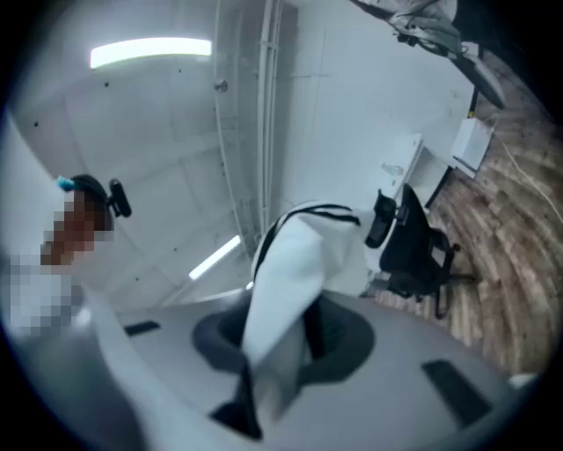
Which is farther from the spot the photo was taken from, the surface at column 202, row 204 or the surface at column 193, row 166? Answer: the surface at column 202, row 204
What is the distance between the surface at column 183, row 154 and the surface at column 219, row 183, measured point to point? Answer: approx. 1.02 m
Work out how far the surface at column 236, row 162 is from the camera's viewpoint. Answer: approx. 2.89 m
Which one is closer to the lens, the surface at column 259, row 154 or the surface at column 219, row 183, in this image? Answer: the surface at column 259, row 154
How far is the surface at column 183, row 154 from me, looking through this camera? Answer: approx. 1.84 m
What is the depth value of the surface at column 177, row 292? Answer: approx. 2.50 m
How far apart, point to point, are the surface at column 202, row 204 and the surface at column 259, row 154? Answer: approx. 1.66 m
